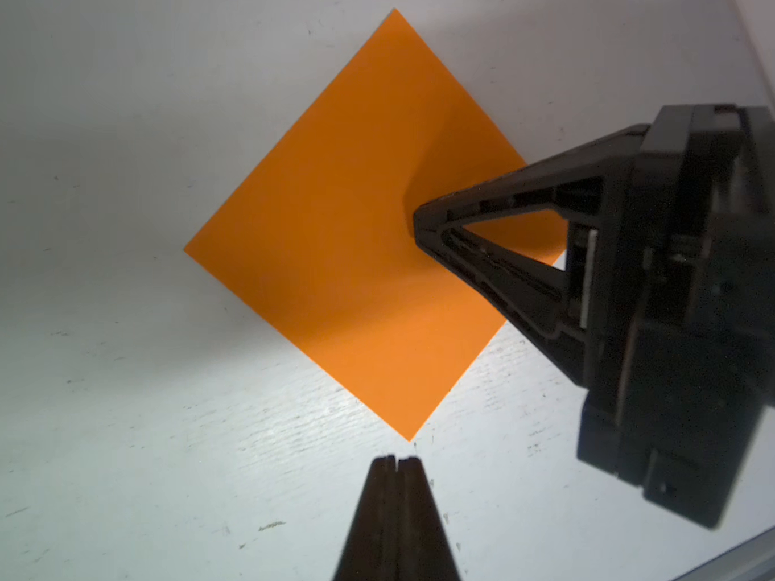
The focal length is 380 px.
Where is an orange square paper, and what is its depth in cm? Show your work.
Position in the image: (334, 240)
Endpoints: (296, 345), (492, 122)
Apparent size = √((492 - 296)² + (345 - 122)²) = 297 px
Physical size ≈ 11.9 cm
Depth = focal length · physical size / apparent size = 380 · 11.9 / 297 = 15.2 cm
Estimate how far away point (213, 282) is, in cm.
14.6
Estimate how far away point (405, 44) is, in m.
0.151
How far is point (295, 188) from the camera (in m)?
0.148
